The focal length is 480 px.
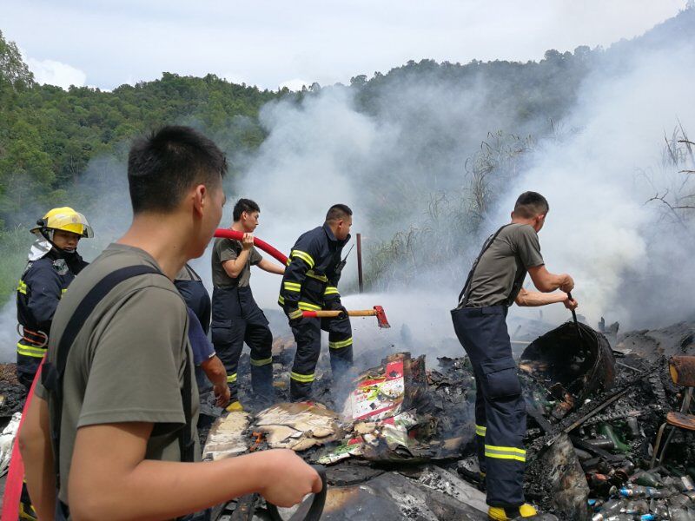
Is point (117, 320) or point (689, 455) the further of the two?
point (689, 455)

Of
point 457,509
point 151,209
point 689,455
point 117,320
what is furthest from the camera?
point 689,455

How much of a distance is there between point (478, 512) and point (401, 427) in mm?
836

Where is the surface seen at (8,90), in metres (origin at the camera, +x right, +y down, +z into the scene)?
(-21.88, -10.95, 31.20)

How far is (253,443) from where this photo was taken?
3.70 metres

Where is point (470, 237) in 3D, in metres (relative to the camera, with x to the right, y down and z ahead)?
(3.02, -0.57, 11.89)

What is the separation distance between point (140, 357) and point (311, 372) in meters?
4.61

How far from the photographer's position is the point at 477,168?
1246 cm

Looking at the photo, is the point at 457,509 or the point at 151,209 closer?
the point at 151,209

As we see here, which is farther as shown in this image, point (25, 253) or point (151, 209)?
point (25, 253)

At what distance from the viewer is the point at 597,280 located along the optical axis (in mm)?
9031

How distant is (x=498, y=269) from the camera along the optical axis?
11.5ft

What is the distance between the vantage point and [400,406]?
4285mm

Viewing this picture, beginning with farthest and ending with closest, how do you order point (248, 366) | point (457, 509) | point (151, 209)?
point (248, 366) → point (457, 509) → point (151, 209)

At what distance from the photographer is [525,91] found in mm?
27938

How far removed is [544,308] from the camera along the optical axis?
966cm

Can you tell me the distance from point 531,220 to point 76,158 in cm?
3000

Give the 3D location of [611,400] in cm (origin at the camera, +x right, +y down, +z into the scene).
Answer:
(232, 124, 427)

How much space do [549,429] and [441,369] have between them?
2.41m

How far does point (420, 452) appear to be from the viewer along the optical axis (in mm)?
3686

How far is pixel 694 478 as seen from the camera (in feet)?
12.1

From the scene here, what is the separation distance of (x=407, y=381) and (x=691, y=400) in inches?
93.7

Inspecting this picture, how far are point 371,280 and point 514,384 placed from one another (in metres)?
9.45
